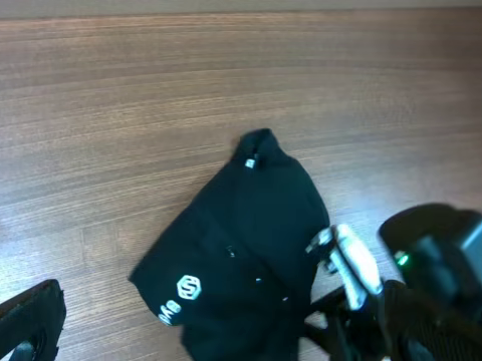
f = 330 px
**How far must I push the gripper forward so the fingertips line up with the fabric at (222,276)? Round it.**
It's 20 cm.

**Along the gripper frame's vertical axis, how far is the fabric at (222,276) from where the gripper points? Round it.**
It's 18 cm down.

